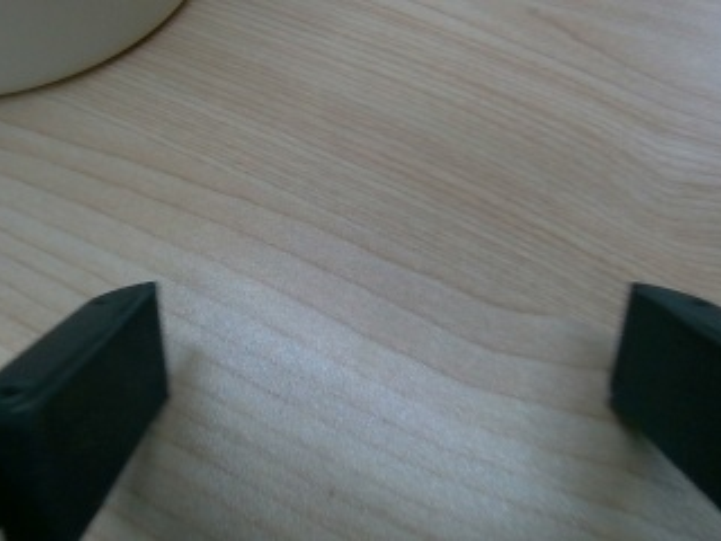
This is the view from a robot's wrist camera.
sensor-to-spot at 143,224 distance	11 centimeters
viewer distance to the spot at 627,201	12 centimeters
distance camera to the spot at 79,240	11 centimeters
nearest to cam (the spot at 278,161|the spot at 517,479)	The spot at 517,479
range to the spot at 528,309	11 centimeters
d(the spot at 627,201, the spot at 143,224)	12 centimeters
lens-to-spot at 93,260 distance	11 centimeters
